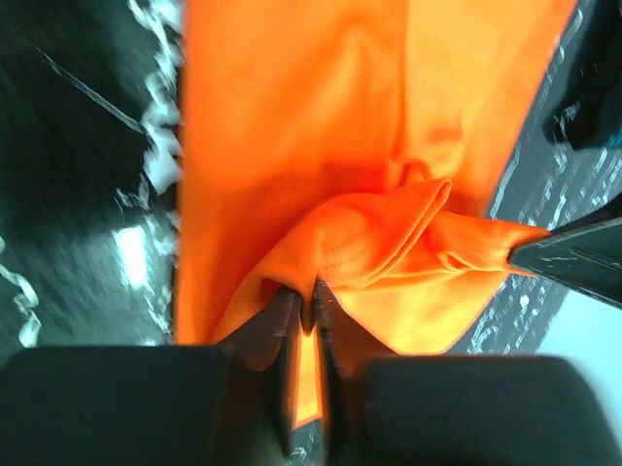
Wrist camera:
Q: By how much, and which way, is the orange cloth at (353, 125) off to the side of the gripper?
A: Maybe 0.8 inches right.
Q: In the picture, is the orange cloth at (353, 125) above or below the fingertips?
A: The orange cloth at (353, 125) appears above the fingertips in the picture.
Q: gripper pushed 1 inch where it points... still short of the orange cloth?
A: Yes.
